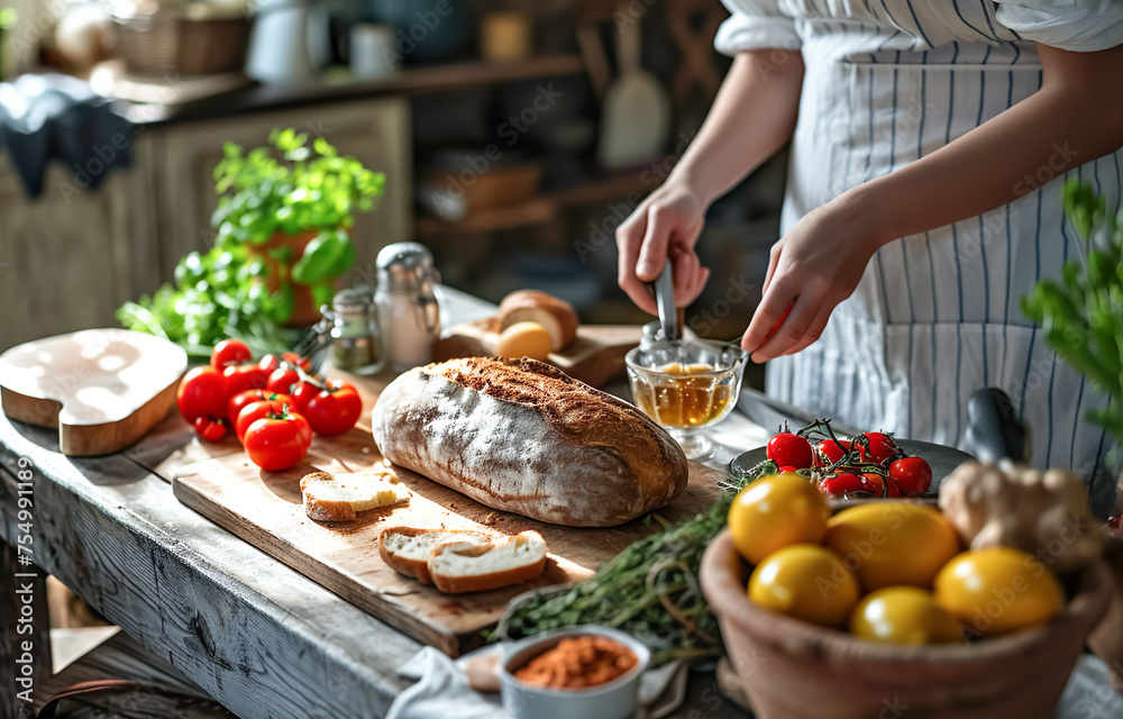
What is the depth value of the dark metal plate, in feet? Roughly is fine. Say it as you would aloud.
Five feet
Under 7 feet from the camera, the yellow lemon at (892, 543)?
Yes
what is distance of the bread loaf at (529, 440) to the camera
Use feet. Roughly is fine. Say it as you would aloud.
Five feet
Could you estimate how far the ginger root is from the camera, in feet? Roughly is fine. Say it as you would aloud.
Four feet
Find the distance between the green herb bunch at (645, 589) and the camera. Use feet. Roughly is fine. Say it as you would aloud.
Four feet
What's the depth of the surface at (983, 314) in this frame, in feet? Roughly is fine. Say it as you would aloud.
Six feet
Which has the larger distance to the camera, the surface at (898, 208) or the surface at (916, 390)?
The surface at (916, 390)
